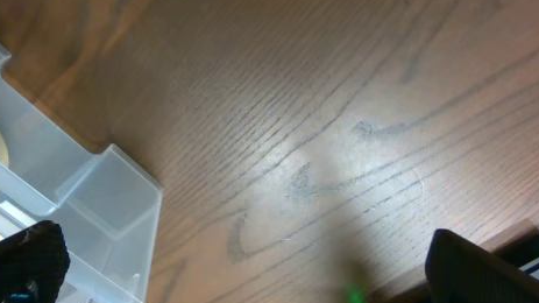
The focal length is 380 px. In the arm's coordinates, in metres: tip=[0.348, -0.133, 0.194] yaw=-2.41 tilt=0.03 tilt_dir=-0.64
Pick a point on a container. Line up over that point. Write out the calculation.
Container: pixel (47, 167)
Going straight down, the gripper lands at: (244, 58)
Error right in the picture ≈ -0.172 m
Error up in the picture ≈ -0.099 m
Picture right, in the arm's axes = (cos(yaw), sin(yaw)) = (cos(-2.41), sin(-2.41)) = (-0.744, -0.668)
Picture up, in the arm's axes = (-sin(yaw), cos(yaw)) = (0.668, -0.744)
Move = error right × picture right + error up × picture up = -0.172 × (-0.744, -0.668) + (-0.099) × (0.668, -0.744) = (0.062, 0.189) m
New position = tip + move = (0.348, -0.133) + (0.062, 0.189) = (0.410, 0.056) m
Distance to move = √(0.062² + 0.189²) = 0.199 m
Lined up before moving (within 0.02 m)? 0.199 ≥ 0.02, so no
